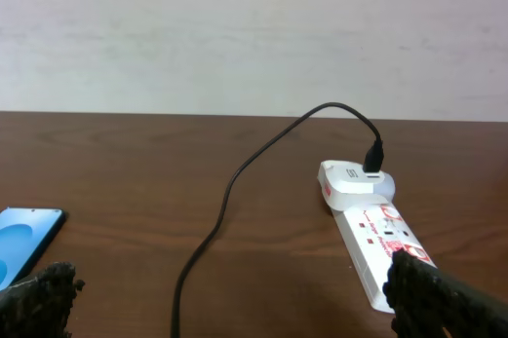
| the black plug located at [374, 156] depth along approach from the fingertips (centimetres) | 23.7 |
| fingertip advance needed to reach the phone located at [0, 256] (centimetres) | 16.5 |
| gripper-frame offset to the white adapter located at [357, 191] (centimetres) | right by 13.8; down by 7.9; forward by 21.6 |
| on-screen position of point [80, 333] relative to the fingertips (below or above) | below |
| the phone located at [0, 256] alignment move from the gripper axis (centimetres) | left by 21.1; down by 12.5 |
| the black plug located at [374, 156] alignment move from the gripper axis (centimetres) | right by 15.9; down by 4.9 |
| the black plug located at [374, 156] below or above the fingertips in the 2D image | above |
